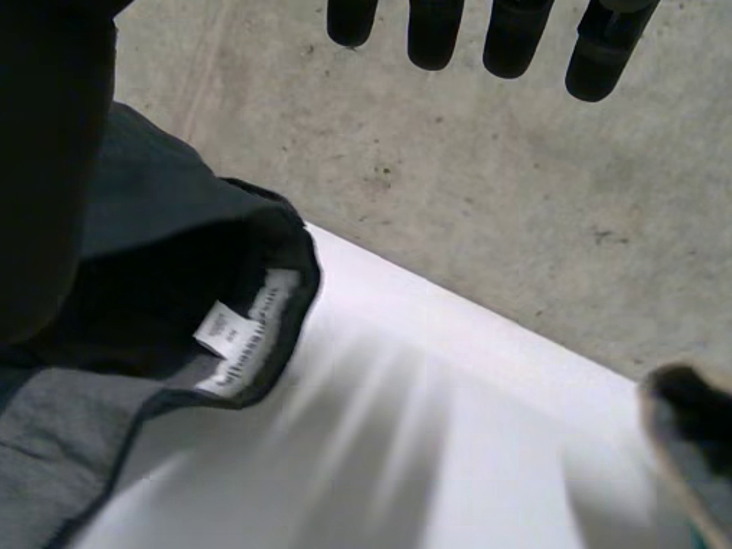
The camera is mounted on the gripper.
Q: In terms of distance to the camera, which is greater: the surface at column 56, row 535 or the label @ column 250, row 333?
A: The label @ column 250, row 333
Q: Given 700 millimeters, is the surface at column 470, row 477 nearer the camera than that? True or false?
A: True
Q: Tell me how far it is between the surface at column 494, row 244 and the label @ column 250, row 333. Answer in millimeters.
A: About 346 millimeters
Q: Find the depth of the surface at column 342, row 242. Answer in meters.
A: About 0.549 meters
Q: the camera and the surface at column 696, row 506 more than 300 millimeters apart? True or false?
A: False
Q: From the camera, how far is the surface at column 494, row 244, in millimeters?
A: About 535 millimeters
